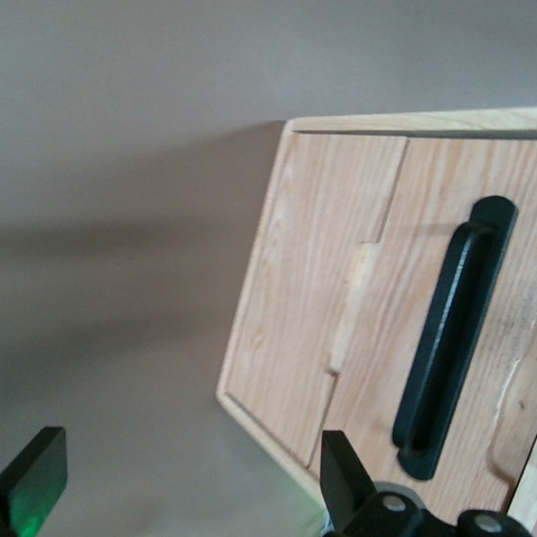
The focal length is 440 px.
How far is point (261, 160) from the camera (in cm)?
47.4
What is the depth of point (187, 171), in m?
0.431
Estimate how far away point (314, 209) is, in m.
0.421
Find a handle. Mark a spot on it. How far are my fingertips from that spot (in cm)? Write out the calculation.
Where the fingertips would meet: at (190, 413), depth ≈ 16.3 cm
Handle: at (479, 243), depth ≈ 27.9 cm
Forward = object depth − fingertip depth = 27.9 − 16.3 = 11.6 cm
Right of the fingertips ≈ 17.8 cm
Down from the fingertips ≈ -7.3 cm
Distance = √(forward² + right² + down²) = √(11.6² + 17.8² + (-7.3)²) = 22.5 cm
